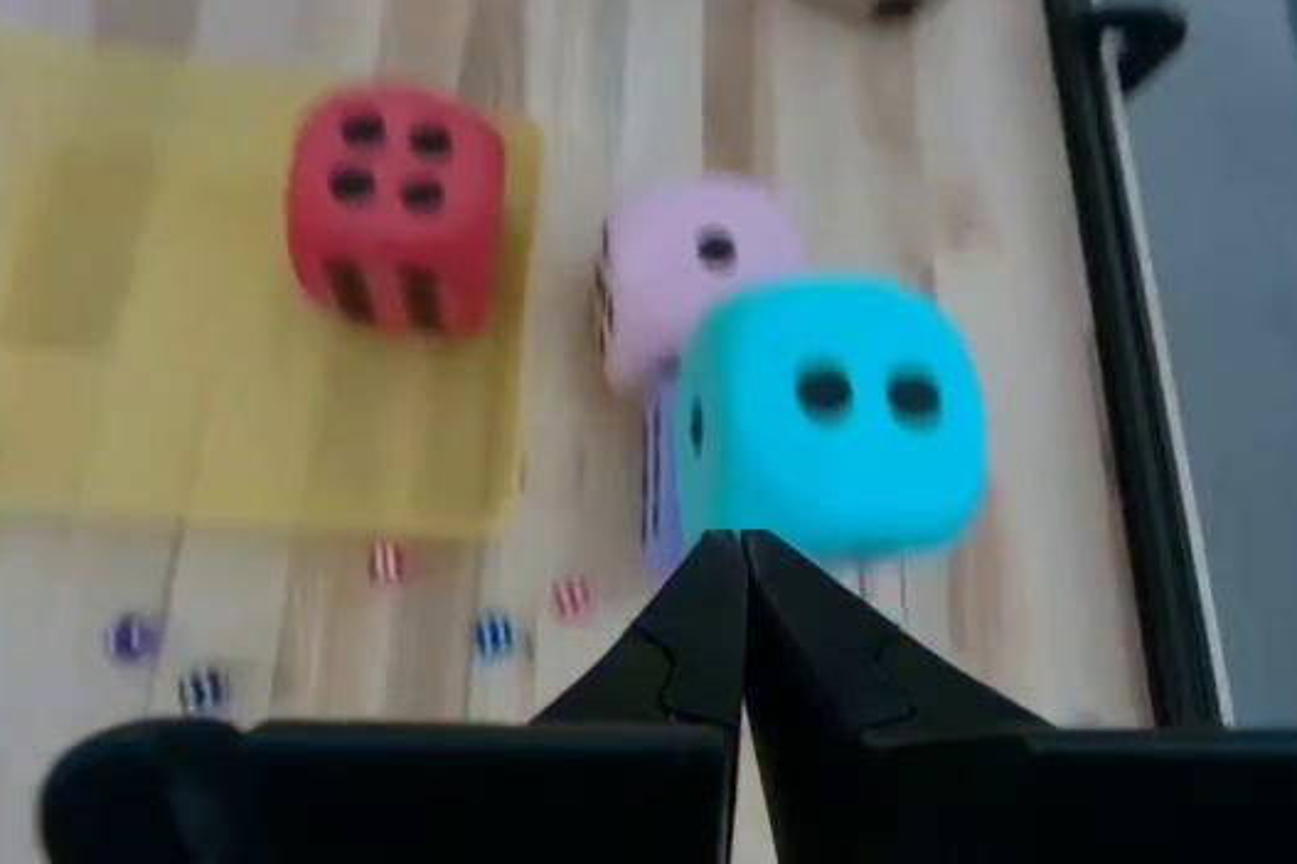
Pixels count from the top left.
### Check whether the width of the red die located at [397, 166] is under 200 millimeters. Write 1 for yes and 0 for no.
1

